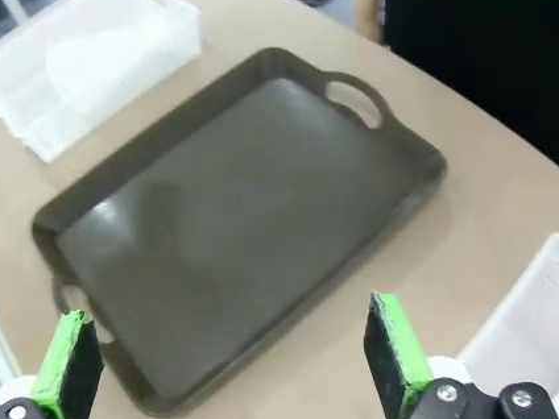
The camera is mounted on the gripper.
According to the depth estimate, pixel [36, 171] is 567 millimetres from the camera.
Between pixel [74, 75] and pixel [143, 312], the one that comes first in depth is pixel [143, 312].
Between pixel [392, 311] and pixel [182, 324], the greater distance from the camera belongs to pixel [182, 324].
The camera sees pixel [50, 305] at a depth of 469 millimetres.
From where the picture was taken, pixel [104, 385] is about 419 millimetres away.
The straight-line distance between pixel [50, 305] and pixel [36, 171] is 195 millimetres.
